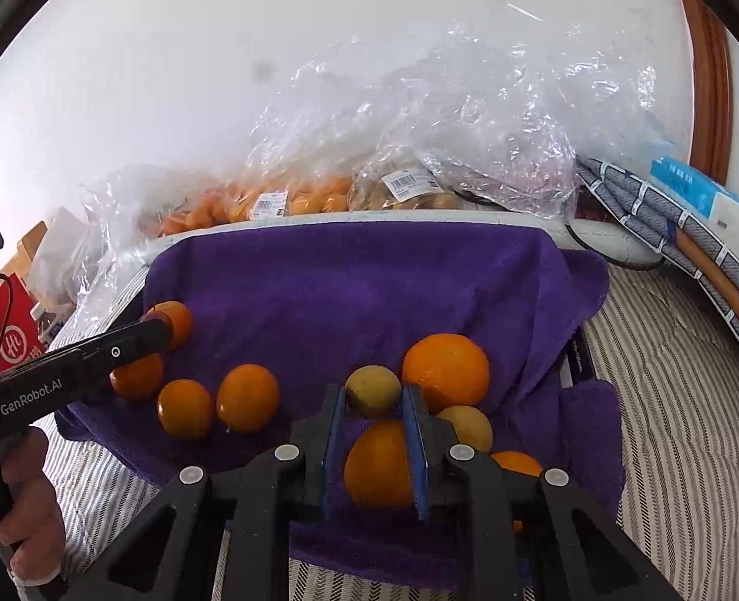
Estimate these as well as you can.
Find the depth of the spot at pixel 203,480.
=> 6.2 cm
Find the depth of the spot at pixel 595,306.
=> 17.0 cm
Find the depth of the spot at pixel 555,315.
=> 14.4 cm
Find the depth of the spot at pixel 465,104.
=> 25.9 cm
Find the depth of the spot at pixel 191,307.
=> 24.0 cm
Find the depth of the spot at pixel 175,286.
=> 25.2 cm
